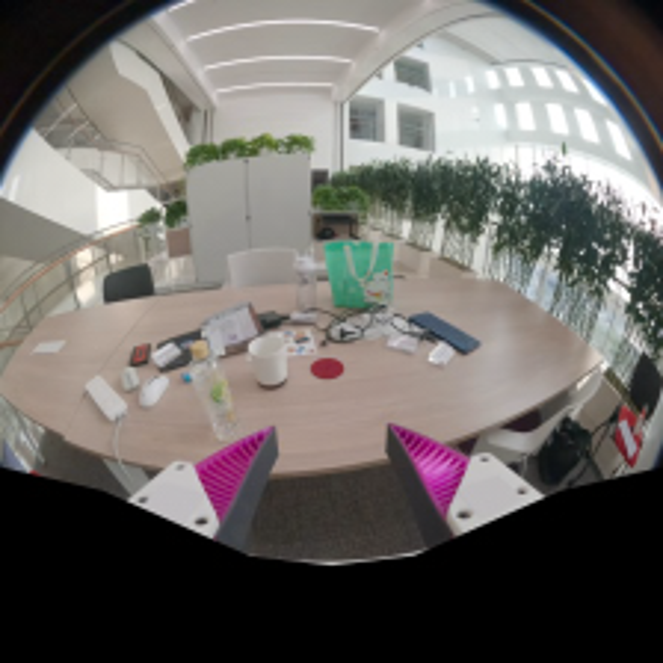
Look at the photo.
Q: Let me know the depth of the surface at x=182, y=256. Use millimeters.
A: 2965 mm
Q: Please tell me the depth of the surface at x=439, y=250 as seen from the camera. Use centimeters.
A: 356.1 cm
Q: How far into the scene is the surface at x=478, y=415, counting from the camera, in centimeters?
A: 52.0 cm
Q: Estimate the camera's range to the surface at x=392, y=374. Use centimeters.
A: 67.0 cm
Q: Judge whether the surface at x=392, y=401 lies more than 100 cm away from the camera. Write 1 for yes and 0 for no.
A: 0
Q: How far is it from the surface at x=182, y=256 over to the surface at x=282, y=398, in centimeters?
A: 325.0 cm
